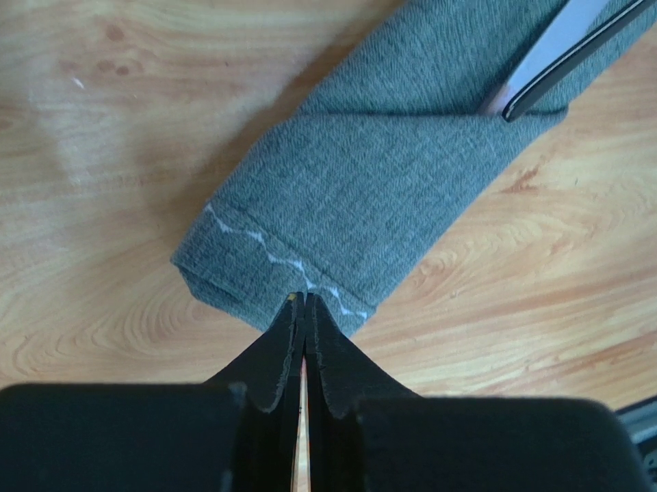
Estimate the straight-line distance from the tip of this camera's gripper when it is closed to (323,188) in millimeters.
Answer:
45

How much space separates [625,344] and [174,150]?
1.092 ft

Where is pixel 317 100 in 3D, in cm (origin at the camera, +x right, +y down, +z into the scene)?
(-0.4, -5.3, 16.2)

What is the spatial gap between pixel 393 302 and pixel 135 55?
0.160 metres

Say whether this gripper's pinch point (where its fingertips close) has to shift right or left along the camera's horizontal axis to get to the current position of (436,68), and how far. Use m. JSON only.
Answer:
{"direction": "right", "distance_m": 0.048}

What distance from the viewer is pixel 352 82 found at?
0.530 feet

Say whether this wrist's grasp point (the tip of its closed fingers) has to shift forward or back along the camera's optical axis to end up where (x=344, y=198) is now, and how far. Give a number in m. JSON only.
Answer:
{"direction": "forward", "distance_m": 0.021}

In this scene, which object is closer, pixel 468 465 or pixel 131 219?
pixel 468 465

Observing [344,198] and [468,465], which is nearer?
[468,465]

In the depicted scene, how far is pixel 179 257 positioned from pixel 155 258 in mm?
29

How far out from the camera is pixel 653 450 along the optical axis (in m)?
0.387

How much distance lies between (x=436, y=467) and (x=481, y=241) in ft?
0.725

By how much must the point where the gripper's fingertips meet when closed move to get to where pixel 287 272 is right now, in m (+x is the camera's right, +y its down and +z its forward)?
(-0.007, -0.011, 0.018)

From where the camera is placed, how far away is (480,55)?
0.581ft

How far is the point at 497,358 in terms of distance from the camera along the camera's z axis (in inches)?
10.98

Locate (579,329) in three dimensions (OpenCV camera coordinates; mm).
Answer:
(165, 55, 299)

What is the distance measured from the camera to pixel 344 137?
16.2 cm

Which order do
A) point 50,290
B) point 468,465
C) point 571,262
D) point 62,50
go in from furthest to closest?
point 571,262, point 50,290, point 62,50, point 468,465

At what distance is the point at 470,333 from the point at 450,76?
0.149 meters

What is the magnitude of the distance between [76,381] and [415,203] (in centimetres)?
16.1

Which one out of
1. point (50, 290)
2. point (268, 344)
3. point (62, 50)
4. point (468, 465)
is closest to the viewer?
point (468, 465)

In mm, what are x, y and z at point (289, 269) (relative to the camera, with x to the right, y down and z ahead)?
(-15, 9, 167)

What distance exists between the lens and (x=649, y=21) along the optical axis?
0.199m

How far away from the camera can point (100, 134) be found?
152 millimetres

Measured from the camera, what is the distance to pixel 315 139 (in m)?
0.159

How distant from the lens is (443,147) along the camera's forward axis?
175mm

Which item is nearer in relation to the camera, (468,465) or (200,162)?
(468,465)
